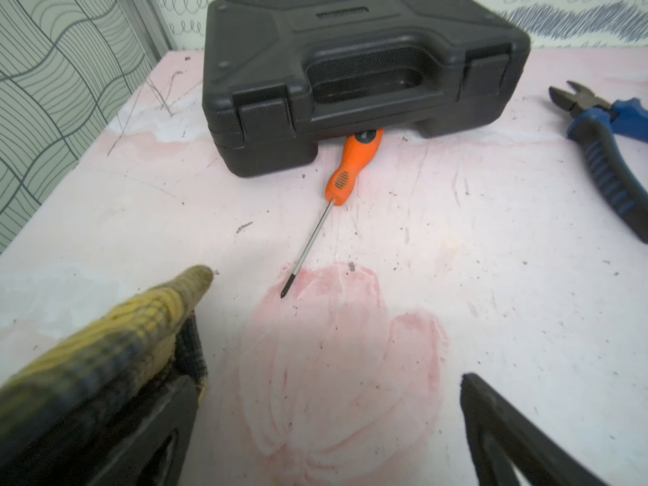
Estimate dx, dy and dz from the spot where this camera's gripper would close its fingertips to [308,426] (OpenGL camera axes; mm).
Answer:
(-9, -34, -36)

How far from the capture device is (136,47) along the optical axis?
1.192 feet

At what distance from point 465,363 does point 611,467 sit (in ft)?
0.211

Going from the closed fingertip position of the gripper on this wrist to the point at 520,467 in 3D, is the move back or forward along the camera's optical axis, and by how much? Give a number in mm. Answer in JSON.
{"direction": "back", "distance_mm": 29}

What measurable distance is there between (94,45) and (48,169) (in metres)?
0.152

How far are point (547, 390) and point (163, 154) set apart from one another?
0.321 m

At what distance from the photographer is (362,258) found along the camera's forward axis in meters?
0.179

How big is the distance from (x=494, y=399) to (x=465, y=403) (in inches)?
0.66

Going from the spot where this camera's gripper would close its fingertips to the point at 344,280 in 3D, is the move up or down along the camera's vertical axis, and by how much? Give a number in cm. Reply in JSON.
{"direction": "up", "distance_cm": 2.6}

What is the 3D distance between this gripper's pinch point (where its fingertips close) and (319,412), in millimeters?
49

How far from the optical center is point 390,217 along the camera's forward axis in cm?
19.4

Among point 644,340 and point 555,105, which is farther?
point 555,105

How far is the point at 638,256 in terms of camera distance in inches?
6.50

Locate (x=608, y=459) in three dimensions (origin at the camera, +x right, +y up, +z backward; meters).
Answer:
(0.124, -0.088, -0.118)

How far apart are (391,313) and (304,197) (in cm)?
10.4

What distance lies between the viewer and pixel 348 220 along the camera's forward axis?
19.6 cm

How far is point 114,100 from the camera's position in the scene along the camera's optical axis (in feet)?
1.106

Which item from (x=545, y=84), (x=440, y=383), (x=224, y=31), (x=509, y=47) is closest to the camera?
(x=440, y=383)

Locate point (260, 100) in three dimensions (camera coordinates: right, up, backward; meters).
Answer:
(-0.041, 0.088, -0.177)

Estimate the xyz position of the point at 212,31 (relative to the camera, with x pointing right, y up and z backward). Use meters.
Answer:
(-0.094, 0.167, -0.226)

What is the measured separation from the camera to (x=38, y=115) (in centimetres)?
26.0

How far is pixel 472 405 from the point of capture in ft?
0.293

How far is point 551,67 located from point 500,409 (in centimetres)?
35.7

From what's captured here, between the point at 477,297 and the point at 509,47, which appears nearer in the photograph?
the point at 477,297

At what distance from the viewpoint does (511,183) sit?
0.663ft

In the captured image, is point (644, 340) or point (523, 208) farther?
point (523, 208)

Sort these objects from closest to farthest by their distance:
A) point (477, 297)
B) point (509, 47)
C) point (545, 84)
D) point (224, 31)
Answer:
point (477, 297) < point (509, 47) < point (224, 31) < point (545, 84)
